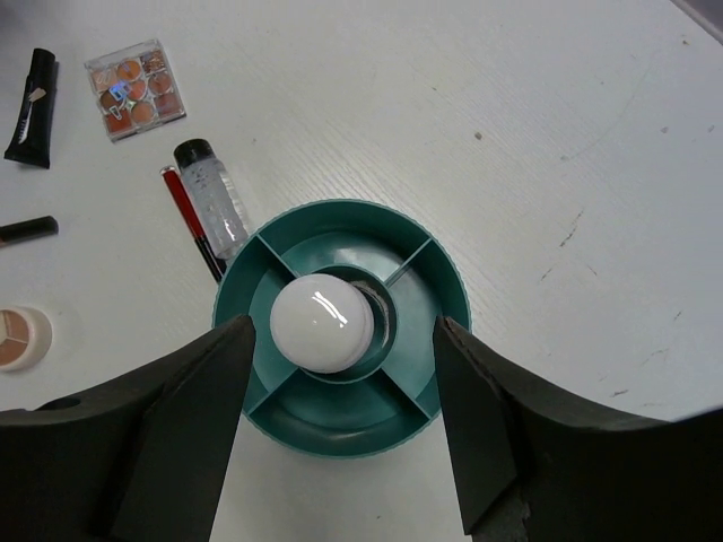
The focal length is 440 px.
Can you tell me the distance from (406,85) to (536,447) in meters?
0.363

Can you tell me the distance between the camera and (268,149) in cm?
36.6

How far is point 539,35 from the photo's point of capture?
383 millimetres

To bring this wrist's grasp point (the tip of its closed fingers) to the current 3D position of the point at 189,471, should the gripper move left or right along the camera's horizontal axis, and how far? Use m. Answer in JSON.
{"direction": "left", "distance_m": 0.032}

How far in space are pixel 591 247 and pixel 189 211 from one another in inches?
12.75

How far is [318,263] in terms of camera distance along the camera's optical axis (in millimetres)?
318

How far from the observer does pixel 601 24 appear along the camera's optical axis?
38.5 cm

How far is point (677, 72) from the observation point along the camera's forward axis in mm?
379

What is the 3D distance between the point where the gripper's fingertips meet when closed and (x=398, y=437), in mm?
130

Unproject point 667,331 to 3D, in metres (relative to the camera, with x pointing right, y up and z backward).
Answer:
(0.242, -0.043, -0.348)

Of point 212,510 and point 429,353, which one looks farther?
point 429,353

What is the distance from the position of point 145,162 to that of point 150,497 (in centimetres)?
34.6

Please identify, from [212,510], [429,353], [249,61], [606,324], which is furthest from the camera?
[249,61]

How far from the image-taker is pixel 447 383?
0.430 ft

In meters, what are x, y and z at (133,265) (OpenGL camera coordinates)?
(-0.183, 0.009, -0.352)

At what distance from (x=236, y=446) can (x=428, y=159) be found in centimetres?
27.3

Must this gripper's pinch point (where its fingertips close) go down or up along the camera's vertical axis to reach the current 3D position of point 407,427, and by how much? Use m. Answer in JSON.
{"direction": "down", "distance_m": 0.072}

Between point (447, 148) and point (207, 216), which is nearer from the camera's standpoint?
point (207, 216)

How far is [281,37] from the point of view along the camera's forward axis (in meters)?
0.381

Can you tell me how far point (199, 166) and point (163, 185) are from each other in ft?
0.169

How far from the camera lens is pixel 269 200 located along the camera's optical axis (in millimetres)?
360

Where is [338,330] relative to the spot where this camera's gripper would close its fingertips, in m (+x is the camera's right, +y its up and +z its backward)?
(-0.002, -0.003, -0.013)

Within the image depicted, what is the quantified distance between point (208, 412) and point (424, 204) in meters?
0.283

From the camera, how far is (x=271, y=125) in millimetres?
369

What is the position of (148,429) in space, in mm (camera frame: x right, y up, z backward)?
(-38, -27, -78)

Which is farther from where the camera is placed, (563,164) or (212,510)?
(563,164)

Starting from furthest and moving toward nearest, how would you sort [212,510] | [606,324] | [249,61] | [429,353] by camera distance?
[249,61]
[606,324]
[429,353]
[212,510]
